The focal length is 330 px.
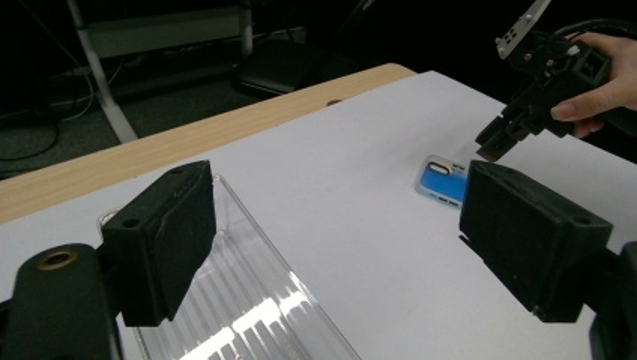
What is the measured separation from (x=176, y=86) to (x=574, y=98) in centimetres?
178.9

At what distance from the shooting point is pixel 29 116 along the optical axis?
4.577 ft

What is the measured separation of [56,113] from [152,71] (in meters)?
0.549

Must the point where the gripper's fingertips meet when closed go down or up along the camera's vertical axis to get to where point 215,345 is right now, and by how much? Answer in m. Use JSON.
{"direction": "down", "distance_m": 0.126}

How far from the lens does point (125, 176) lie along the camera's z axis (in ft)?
1.298

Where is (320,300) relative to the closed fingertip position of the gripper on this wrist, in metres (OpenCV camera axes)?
(-0.007, 0.104, 0.176)

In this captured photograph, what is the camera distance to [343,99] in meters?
0.590

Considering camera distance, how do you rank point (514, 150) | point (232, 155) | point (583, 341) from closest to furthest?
1. point (583, 341)
2. point (232, 155)
3. point (514, 150)

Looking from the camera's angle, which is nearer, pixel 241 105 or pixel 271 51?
pixel 271 51

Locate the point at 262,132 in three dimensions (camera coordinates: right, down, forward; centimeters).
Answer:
(-7.8, -6.7, 45.9)

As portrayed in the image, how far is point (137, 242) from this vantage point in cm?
6.6

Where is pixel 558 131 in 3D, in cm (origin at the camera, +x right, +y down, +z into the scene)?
(23.8, -4.9, 32.1)

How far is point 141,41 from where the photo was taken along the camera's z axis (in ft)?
4.706

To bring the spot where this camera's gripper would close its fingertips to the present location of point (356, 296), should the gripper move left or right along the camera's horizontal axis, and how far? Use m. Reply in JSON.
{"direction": "right", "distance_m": 0.025}

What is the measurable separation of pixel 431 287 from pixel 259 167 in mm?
237

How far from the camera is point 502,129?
1.187ft

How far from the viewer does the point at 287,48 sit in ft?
3.949

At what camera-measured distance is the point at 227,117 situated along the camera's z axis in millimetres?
511

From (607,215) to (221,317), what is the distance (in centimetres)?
47.0

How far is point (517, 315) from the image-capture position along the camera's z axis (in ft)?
0.968

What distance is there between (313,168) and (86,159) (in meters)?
0.288

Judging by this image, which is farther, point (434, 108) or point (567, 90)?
point (434, 108)

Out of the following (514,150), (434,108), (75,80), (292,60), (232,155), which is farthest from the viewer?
(75,80)

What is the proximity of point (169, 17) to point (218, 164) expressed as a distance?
136.9 centimetres

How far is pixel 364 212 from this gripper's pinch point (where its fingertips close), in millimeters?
264

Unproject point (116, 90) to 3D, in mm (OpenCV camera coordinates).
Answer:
(-1018, -453, 1636)

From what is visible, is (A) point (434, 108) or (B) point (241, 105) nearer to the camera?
(A) point (434, 108)
